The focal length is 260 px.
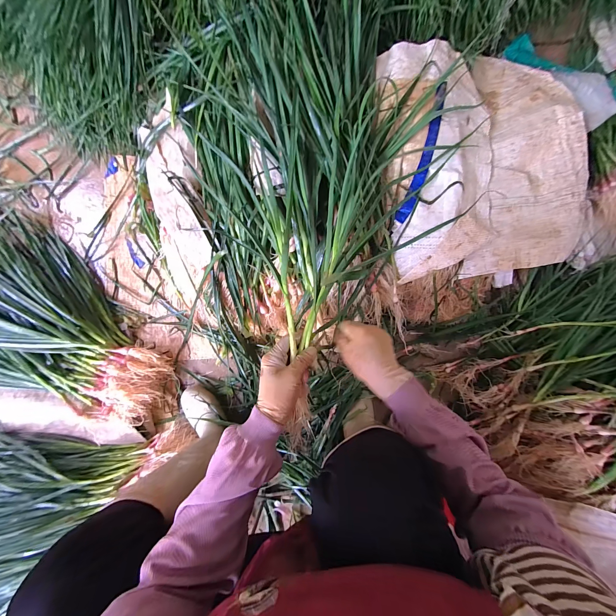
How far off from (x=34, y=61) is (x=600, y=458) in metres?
1.737

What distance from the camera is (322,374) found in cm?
67.5

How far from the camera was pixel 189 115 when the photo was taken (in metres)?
0.532

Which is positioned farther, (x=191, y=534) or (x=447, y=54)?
(x=447, y=54)

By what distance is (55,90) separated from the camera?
0.757 meters

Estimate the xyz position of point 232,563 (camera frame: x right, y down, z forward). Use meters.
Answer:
(-0.084, 0.283, 0.290)

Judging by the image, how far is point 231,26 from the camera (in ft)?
1.594

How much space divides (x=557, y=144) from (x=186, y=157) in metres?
0.746

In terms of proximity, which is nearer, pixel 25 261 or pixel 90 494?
pixel 90 494

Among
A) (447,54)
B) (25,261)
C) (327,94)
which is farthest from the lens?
(25,261)

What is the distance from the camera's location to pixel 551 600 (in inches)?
6.86

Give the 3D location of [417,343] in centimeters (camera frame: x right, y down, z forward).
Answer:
(28.1, 9.2, 67.6)

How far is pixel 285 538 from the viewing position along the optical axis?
0.385 metres

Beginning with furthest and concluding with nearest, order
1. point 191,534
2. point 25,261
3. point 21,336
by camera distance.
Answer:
1. point 25,261
2. point 21,336
3. point 191,534

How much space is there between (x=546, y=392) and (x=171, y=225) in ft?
2.924

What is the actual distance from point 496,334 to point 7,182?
57.45 inches

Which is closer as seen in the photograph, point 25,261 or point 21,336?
point 21,336

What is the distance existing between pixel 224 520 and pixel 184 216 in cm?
53.2

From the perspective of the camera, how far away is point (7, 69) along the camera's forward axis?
2.698 feet

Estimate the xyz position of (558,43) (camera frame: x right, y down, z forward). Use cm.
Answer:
(70.8, -74.9, 74.4)

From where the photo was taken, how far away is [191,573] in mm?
265

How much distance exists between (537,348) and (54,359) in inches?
45.98

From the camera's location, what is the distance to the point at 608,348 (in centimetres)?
55.5
